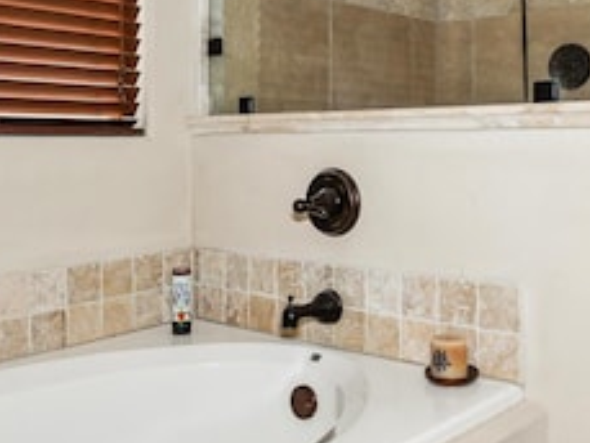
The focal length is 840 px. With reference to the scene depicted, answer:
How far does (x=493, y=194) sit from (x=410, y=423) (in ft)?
1.69

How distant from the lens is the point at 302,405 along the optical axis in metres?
1.88

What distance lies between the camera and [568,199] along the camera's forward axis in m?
1.62

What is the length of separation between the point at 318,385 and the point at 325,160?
21.0 inches

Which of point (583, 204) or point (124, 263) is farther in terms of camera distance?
point (124, 263)

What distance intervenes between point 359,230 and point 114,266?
652mm

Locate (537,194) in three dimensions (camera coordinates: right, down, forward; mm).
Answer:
(490, -57, 1659)

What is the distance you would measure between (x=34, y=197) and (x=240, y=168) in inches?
21.0

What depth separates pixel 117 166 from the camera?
218cm

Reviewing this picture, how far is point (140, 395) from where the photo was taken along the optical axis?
6.22 feet

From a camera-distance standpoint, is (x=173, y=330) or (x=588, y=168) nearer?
(x=588, y=168)

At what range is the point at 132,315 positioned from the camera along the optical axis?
2242 millimetres

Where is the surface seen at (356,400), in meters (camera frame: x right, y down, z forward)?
(0.13, 0.36, 1.74)

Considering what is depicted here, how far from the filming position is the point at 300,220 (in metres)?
2.09

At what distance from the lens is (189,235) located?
7.85ft

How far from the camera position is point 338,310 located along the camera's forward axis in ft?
6.58

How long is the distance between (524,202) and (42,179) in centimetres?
112

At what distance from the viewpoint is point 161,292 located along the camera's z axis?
2.31 metres

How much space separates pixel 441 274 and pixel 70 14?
1.09m

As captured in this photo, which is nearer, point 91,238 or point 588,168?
point 588,168

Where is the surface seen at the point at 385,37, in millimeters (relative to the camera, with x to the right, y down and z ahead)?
(248, -505, 2229)
